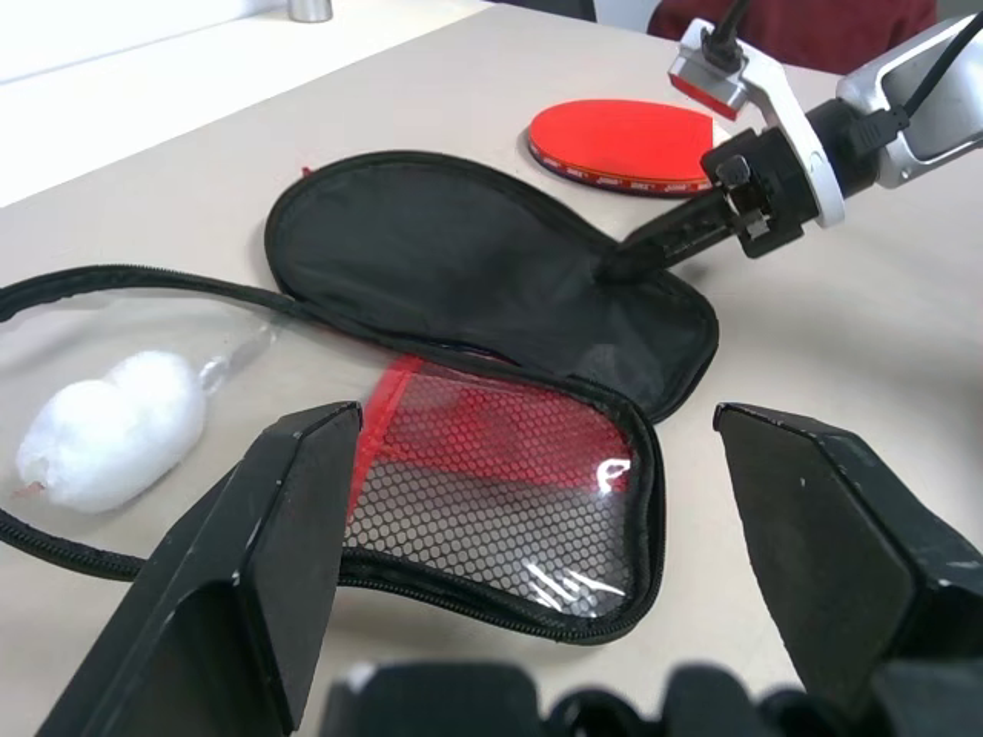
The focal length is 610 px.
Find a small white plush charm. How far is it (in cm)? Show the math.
Location: (111, 433)
Opposite edges: (86, 381), (142, 492)
Size in the image = √((142 − 86)² + (492 − 381)²) = 124 px
Physical size ≈ 4.2 cm
Depth = focal length × physical size / size in the image = 610 × 4.2 / 124 = 20.7 cm
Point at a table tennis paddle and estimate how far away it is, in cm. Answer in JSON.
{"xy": [636, 146], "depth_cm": 45.4}
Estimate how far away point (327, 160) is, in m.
0.433
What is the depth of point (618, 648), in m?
0.193
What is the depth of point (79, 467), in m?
0.188
